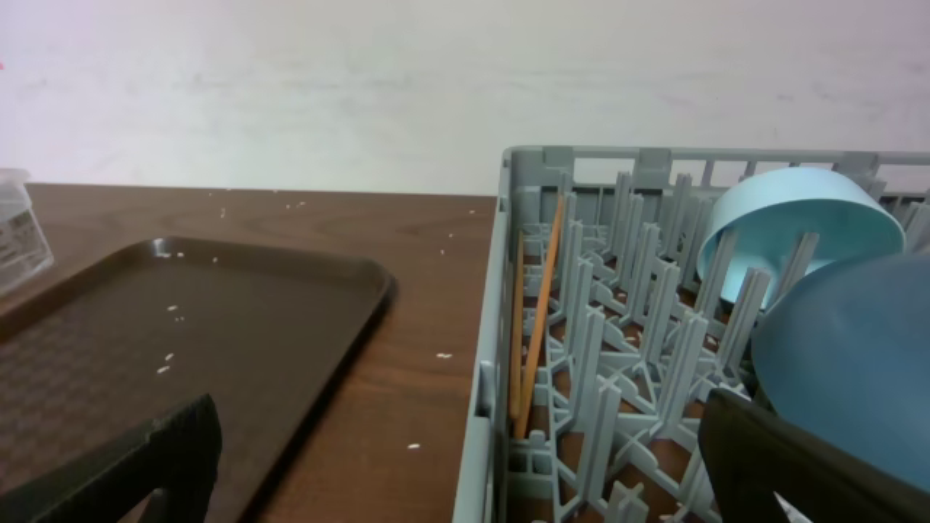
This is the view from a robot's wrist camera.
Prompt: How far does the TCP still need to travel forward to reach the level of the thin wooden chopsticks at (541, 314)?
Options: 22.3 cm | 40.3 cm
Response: 22.3 cm

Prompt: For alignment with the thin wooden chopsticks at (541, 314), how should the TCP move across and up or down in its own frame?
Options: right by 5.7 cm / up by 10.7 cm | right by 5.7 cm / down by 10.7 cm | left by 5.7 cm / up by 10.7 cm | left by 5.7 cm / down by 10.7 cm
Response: right by 5.7 cm / down by 10.7 cm

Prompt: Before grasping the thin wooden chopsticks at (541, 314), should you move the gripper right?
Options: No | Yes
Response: Yes

